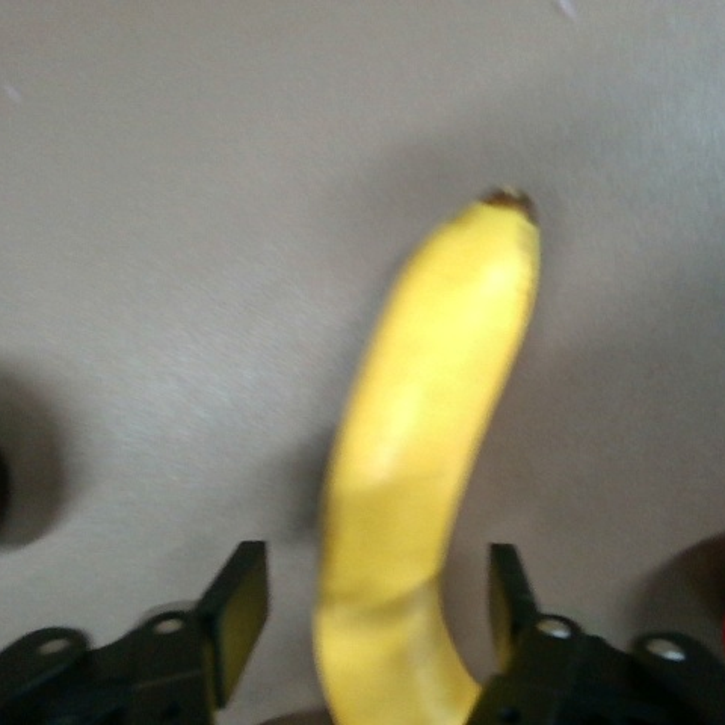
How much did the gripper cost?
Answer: I can't tell the gripper's price from the photo.
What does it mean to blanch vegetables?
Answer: Boil briefly, then cool in ice water
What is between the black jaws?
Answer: A yellow banana
Sideways and up-down adjustment to point the claw at the banana @ (431, 437)? A rough figure will do.
Answer: Right 1 in, up 2 in.
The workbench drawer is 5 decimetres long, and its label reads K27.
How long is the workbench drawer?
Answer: The workbench drawer is 5 decimetres long.
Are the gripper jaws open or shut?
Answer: Open
